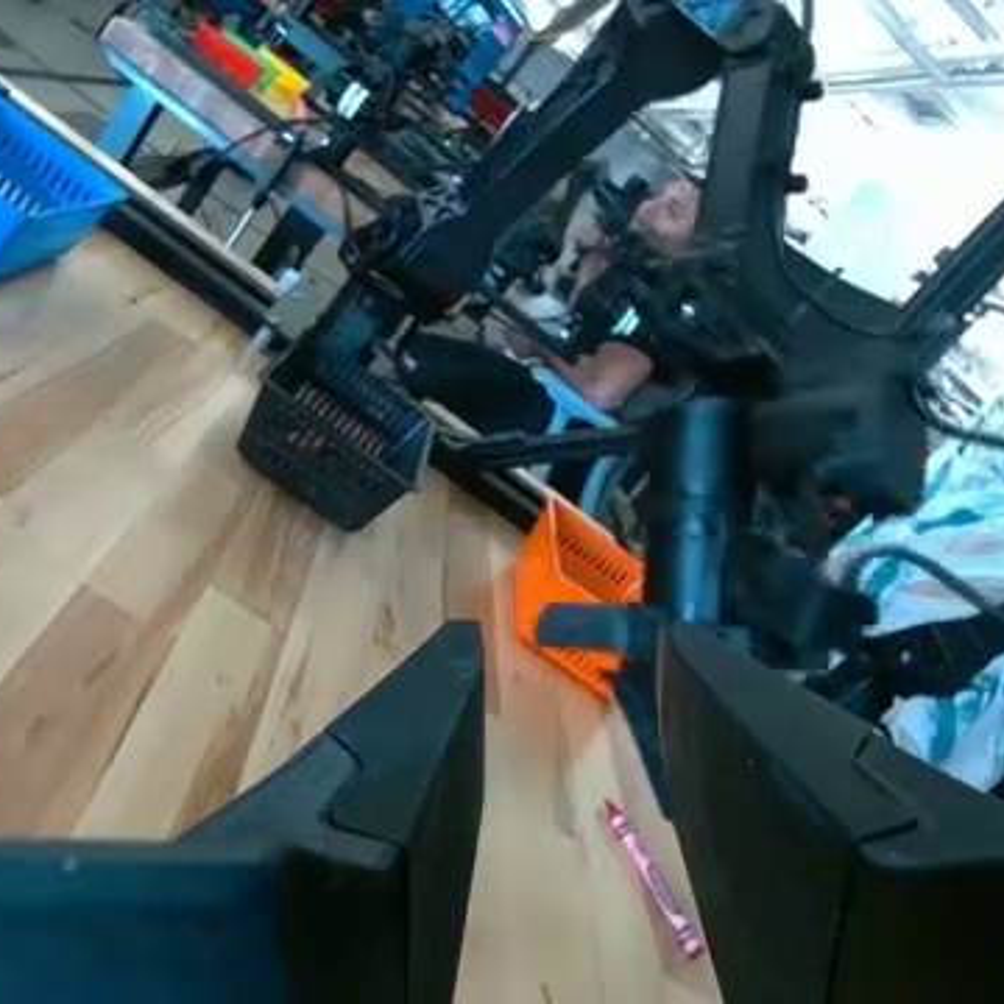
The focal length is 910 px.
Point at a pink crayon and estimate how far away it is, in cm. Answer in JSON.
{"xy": [626, 835], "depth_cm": 49.9}
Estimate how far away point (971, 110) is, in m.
3.693
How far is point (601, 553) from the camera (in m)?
0.726
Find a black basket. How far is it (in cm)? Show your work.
Location: (336, 436)
Edges: (262, 387), (413, 488)
Apparent size = √((413 - 262)² + (488 - 387)²) = 182 px
Actual size ≈ 10.4 cm
Depth = focal length · actual size / apparent size = 910 · 10.4 / 182 = 52.0 cm
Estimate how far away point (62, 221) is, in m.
0.514
